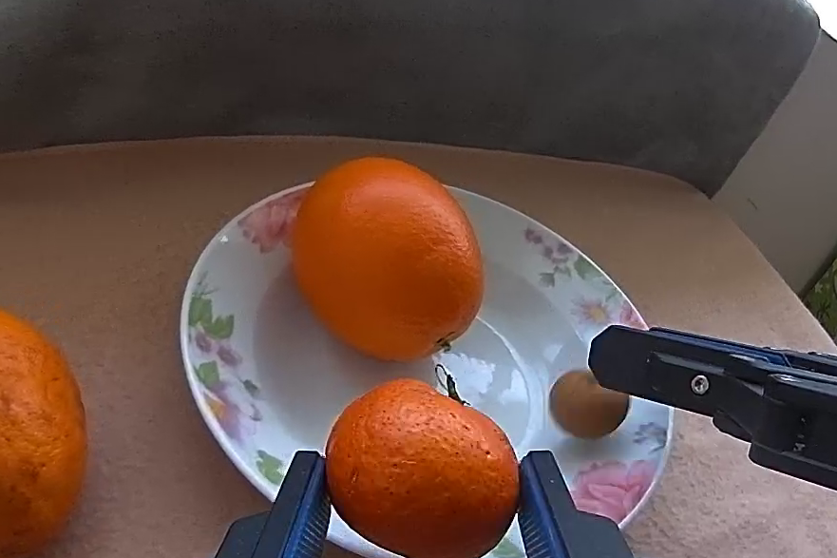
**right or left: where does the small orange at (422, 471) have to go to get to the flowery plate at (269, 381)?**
Left

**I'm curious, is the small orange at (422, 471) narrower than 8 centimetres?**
Yes

